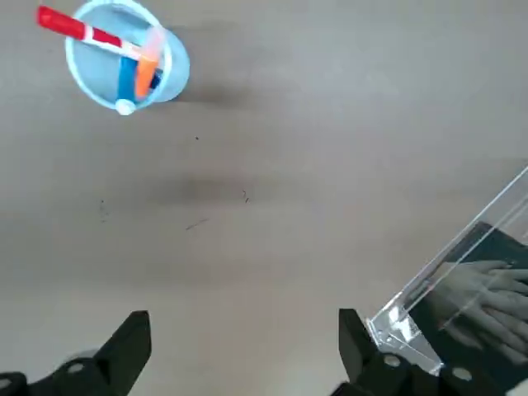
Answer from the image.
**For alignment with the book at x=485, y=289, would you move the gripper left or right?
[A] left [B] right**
B

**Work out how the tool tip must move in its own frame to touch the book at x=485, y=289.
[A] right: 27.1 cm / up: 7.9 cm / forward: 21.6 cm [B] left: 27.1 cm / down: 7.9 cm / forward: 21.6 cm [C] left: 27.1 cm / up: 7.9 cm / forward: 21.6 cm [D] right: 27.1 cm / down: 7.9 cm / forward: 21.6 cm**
D

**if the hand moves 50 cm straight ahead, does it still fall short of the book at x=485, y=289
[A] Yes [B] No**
B

